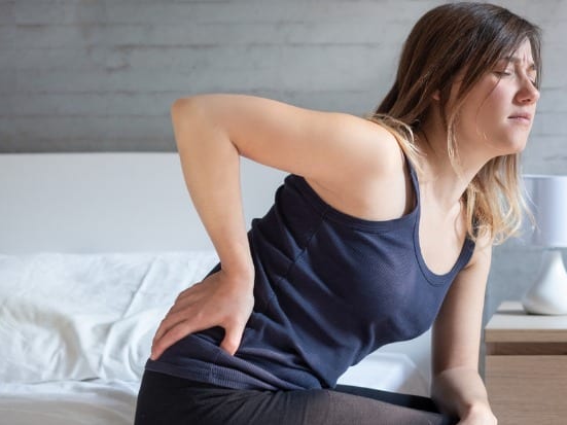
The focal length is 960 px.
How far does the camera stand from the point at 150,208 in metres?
3.12

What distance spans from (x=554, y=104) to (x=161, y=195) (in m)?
1.32

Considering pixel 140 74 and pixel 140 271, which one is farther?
pixel 140 74

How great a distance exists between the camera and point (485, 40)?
140cm

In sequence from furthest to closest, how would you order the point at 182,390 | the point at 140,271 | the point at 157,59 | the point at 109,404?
1. the point at 157,59
2. the point at 140,271
3. the point at 109,404
4. the point at 182,390

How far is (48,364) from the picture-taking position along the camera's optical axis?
7.94 ft

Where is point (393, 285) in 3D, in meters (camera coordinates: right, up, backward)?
(0.15, -0.10, -1.31)

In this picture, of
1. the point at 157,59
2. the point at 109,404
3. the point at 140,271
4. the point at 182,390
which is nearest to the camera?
the point at 182,390

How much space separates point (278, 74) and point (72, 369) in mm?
1312

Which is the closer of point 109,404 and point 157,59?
point 109,404

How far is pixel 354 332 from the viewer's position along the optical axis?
4.42ft

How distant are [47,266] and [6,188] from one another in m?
0.48

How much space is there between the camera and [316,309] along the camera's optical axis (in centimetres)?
132

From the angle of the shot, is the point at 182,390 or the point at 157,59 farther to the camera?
the point at 157,59

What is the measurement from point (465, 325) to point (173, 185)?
1.66 meters

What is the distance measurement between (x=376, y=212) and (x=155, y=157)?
1.93 m

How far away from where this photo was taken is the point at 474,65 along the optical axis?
4.56 feet

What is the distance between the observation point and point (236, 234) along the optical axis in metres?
1.30

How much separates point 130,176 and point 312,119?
2006 mm

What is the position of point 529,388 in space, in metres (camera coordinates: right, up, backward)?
(0.64, -0.46, -2.47)

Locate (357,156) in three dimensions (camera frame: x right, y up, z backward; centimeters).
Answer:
(9, 7, -122)

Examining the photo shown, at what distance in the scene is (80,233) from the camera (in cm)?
316

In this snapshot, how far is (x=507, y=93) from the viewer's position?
55.5 inches
